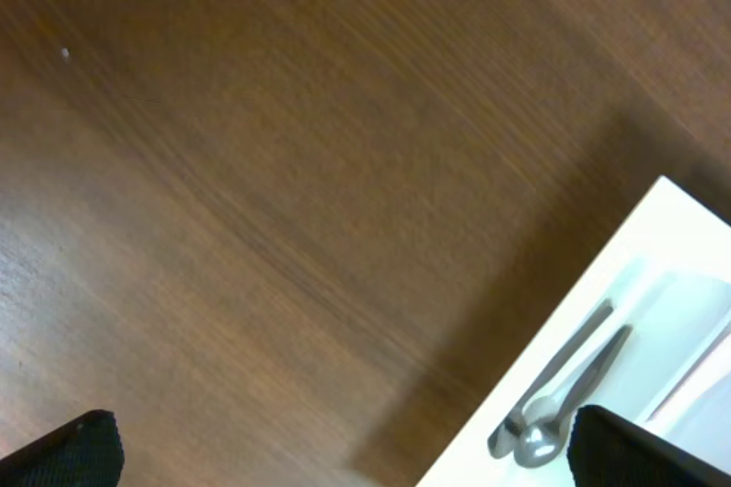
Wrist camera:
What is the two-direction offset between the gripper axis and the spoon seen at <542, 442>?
right by 0.145 meters / down by 0.203 meters
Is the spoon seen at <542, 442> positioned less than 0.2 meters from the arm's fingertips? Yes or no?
no
